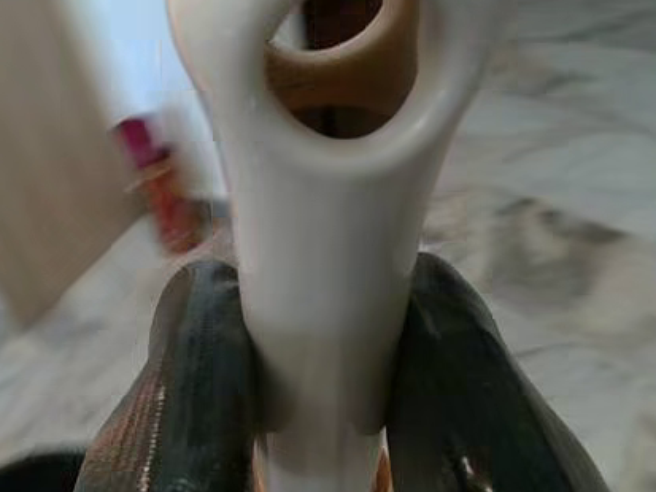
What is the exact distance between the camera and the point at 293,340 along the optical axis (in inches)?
2.99

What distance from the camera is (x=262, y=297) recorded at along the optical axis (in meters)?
0.075

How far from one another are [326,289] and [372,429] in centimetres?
3.3

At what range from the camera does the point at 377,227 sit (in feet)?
0.219

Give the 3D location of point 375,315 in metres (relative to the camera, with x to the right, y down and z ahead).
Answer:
(0.005, 0.008, 0.076)

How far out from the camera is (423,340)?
0.265 feet

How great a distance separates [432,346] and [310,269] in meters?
0.019

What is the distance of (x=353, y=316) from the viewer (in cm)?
7.4

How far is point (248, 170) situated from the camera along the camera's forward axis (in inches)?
2.55

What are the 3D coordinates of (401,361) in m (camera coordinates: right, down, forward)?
(0.009, 0.015, 0.086)

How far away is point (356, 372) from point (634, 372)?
103.7 centimetres

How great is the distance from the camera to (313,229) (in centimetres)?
6.5

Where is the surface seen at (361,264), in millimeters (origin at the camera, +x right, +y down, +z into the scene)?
(3, 2, 69)

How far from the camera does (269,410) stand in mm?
85

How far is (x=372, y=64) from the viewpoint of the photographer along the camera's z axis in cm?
6.6
